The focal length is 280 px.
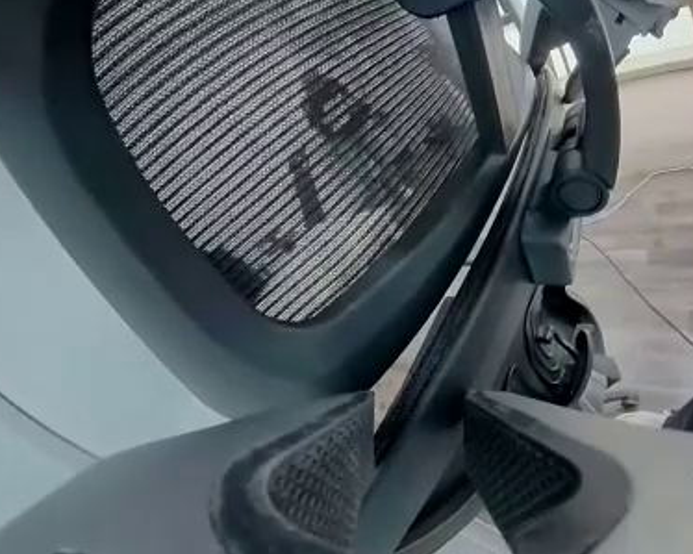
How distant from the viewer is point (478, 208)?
125mm

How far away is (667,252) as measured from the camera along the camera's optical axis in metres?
0.682

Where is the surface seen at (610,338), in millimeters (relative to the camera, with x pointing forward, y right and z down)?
(747, 970, 257)

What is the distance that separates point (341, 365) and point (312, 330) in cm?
1.9

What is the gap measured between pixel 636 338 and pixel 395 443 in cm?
117.7

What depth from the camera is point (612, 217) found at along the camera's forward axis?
971 mm

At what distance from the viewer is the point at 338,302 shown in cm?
11.9

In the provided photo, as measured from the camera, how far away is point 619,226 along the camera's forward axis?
0.920m

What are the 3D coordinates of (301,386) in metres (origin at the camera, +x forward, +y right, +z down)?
(0.116, -0.020, 0.045)

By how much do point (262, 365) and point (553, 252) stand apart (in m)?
0.148

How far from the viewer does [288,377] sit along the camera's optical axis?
0.114 meters

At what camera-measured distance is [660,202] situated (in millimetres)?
783

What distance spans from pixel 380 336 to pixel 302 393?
0.132 feet

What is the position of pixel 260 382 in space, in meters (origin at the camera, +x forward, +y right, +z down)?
(0.115, -0.036, 0.043)

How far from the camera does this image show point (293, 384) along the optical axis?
0.114 m

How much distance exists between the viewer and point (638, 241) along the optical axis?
0.816 meters
